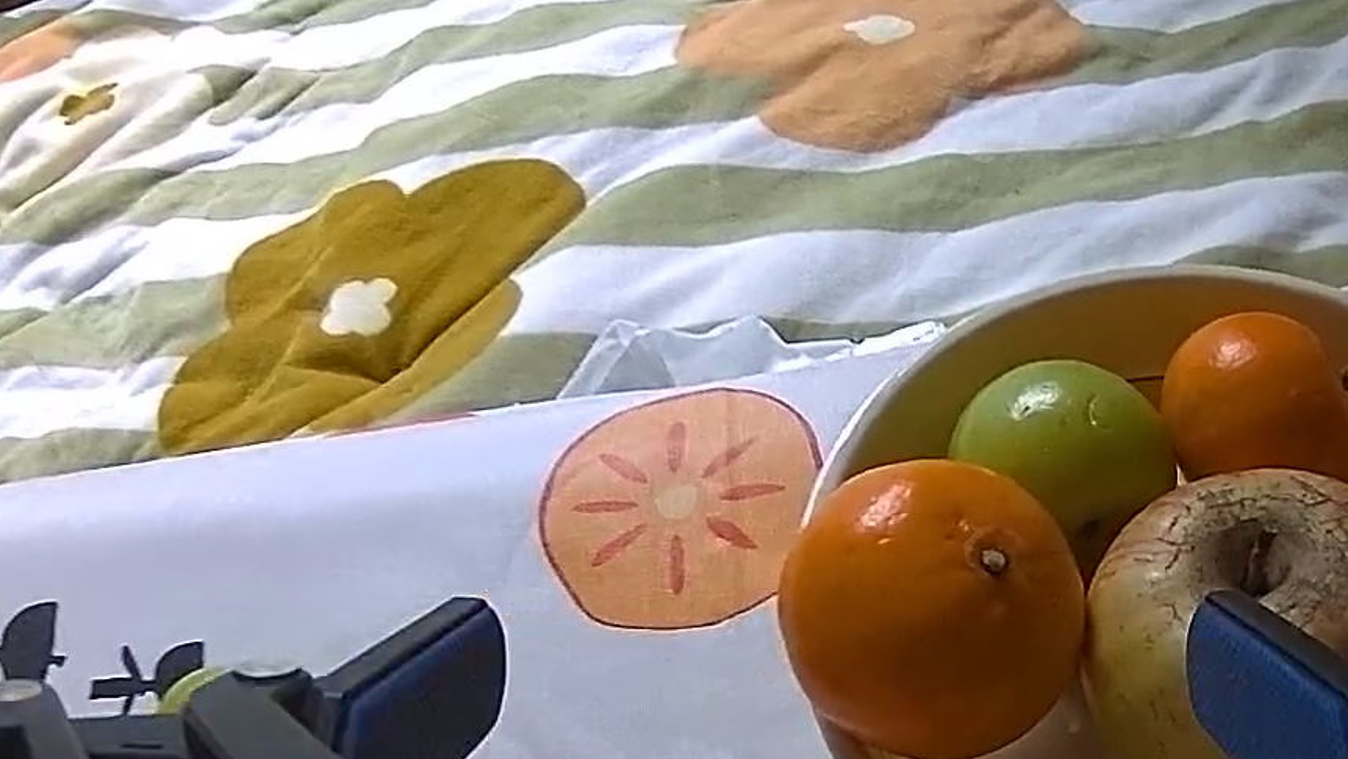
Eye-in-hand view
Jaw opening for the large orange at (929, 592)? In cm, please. I'd estimate 5.9 centimeters.
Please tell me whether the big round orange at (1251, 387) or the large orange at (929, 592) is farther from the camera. the big round orange
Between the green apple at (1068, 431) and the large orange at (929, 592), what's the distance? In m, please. It's about 0.067 meters.
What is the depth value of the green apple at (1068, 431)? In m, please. That's 0.260 meters.
